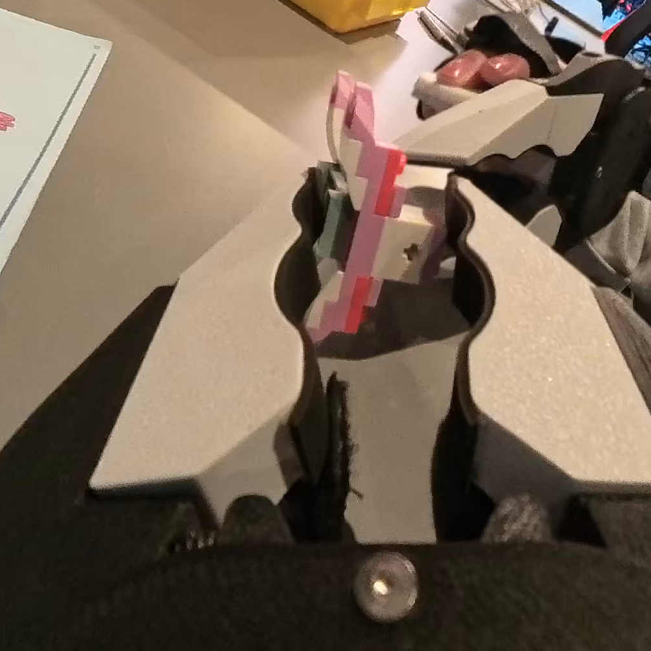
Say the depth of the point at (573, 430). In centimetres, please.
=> 6.9 cm
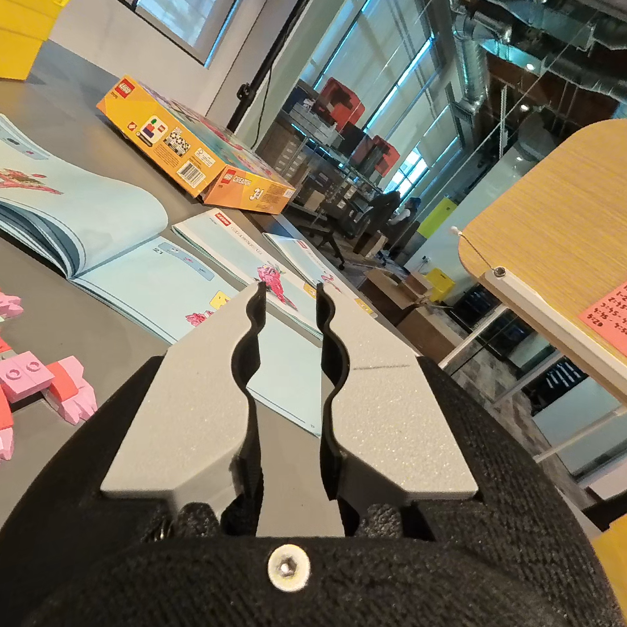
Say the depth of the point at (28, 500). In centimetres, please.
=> 5.9 cm
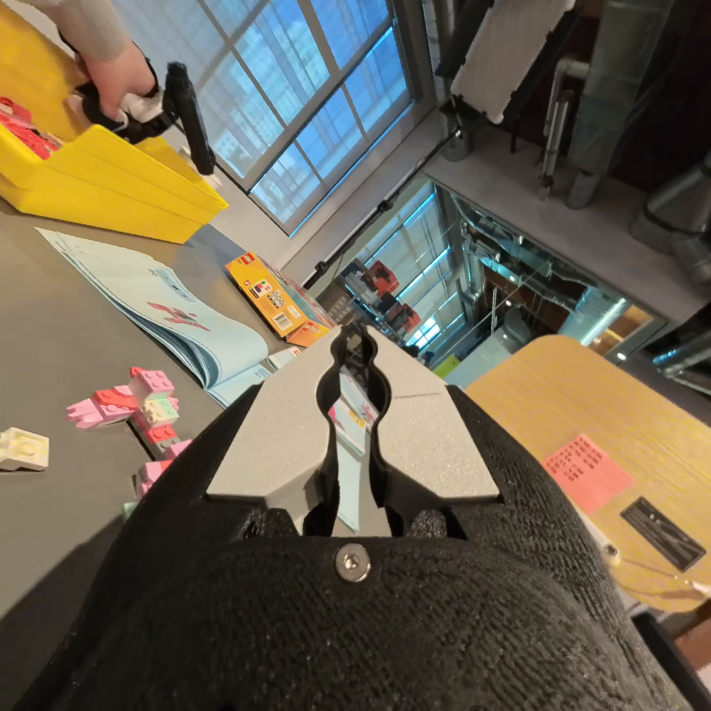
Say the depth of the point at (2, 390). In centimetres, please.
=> 14.7 cm
